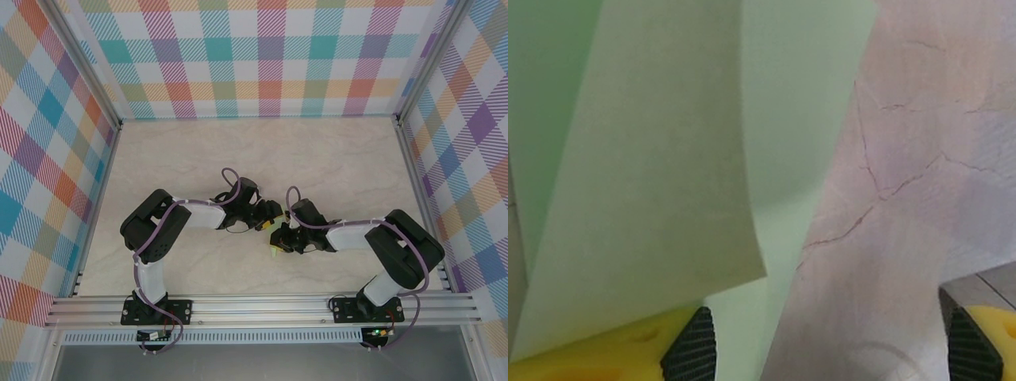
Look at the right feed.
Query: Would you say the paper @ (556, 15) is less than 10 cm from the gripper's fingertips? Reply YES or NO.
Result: YES
